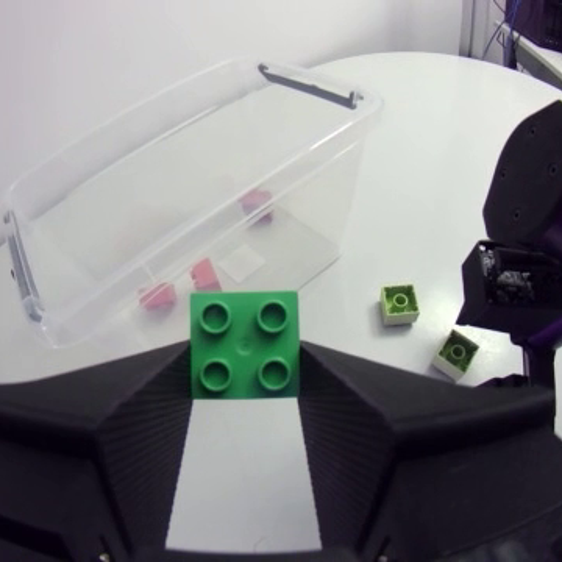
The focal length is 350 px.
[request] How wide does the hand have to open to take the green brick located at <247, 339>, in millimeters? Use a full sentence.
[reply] The green brick located at <247, 339> is approximately 32 millimeters in width.
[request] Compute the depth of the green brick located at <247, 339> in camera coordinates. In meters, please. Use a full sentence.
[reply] The green brick located at <247, 339> lies at roughly 0.101 meters from the camera.
